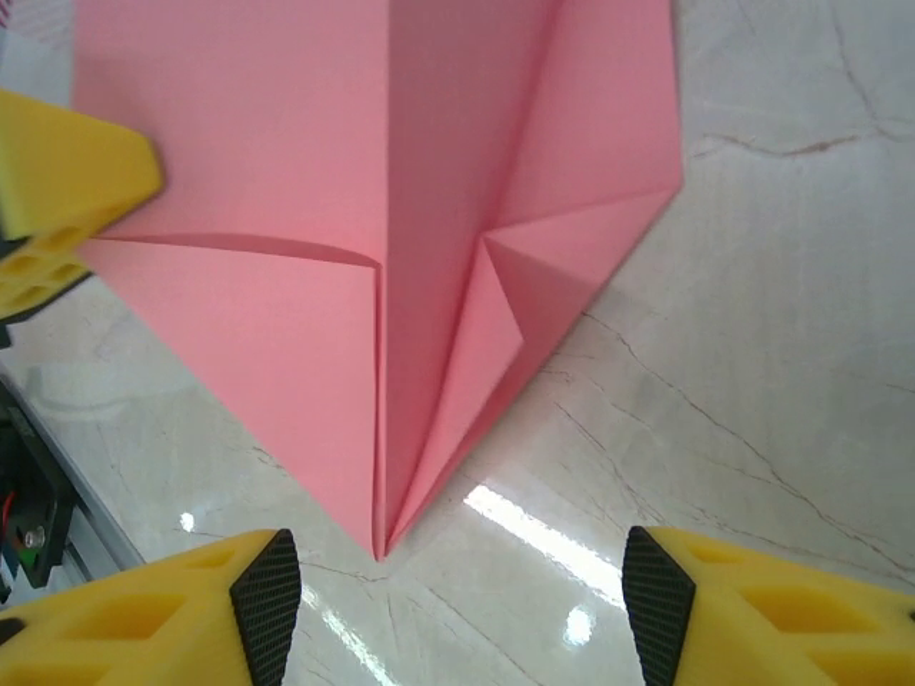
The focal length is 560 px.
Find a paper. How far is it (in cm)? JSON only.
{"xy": [411, 182], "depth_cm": 13.3}
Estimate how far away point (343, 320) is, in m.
0.14
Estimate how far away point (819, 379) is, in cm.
11.3
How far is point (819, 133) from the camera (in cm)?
11.6
